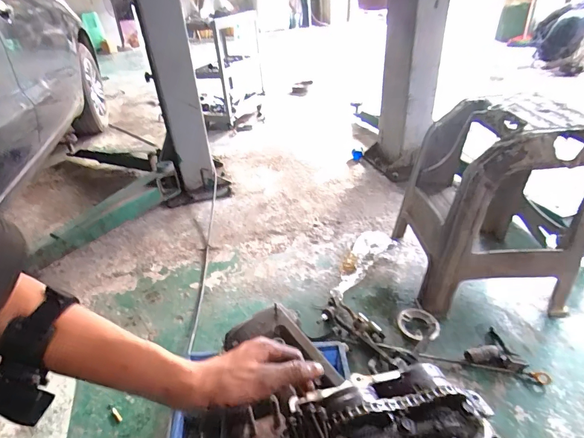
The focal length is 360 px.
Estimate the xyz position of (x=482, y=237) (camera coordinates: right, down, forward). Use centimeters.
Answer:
(82.1, 8.0, 160.5)

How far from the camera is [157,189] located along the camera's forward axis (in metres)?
1.813

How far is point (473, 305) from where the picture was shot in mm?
1278

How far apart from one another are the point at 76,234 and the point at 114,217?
0.187 meters

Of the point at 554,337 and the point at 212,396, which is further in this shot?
the point at 554,337

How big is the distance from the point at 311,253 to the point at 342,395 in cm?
114.7

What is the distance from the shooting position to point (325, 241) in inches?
62.55

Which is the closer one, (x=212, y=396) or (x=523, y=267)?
(x=212, y=396)

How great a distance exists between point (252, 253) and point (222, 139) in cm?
135.1

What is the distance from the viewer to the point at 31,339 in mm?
301

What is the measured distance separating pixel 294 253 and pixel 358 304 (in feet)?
1.230

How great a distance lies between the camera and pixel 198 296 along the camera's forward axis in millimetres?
1328

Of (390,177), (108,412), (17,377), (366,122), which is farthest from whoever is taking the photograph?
(366,122)

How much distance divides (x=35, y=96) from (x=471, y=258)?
6.720 ft

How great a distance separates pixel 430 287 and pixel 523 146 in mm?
500

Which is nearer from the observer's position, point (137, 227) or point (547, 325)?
point (547, 325)

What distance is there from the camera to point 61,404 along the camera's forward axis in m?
0.989

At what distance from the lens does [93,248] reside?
1549 millimetres

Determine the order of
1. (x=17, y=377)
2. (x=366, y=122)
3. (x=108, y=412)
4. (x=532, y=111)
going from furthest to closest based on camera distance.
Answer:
(x=366, y=122)
(x=532, y=111)
(x=108, y=412)
(x=17, y=377)

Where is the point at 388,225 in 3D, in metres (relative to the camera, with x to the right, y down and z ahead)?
(0.437, 0.029, 1.661)

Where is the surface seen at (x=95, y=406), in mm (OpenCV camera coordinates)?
(-554, 528, 986)

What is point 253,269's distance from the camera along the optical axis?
1.436 metres

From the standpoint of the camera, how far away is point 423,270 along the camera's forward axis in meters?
1.424
